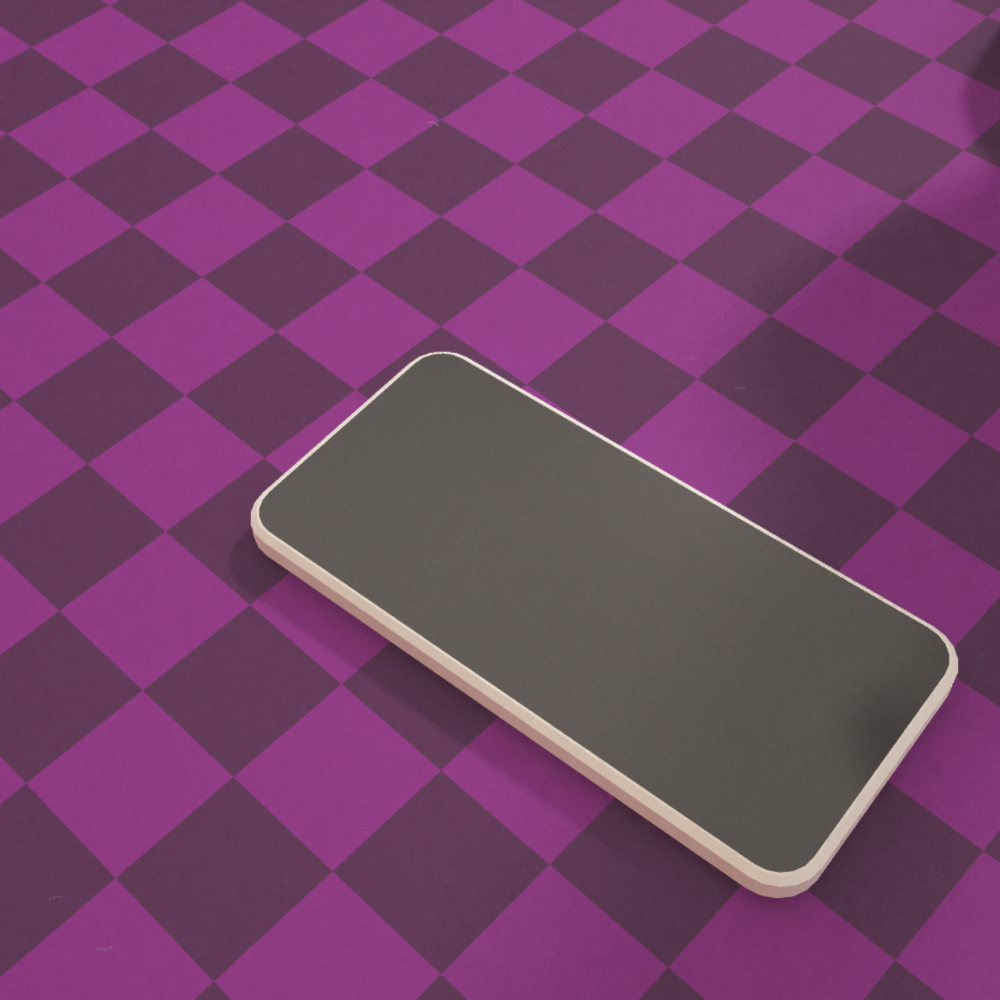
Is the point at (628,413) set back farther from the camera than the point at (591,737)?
Yes
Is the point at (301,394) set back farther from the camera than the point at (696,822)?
Yes
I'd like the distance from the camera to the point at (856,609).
30.3 centimeters
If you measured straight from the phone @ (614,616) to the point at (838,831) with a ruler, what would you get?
6.2 centimeters
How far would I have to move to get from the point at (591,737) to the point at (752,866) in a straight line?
3.9 centimeters
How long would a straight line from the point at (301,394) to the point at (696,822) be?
14.3 centimeters
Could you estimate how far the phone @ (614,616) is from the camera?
30.4 centimeters
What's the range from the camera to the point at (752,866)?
27.0 centimeters
